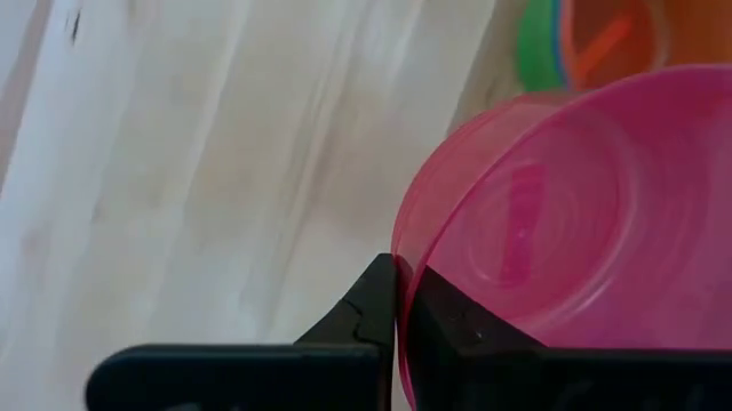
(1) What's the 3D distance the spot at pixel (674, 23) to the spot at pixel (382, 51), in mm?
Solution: 188 millimeters
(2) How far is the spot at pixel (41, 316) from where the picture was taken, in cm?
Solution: Around 20.9 centimeters.
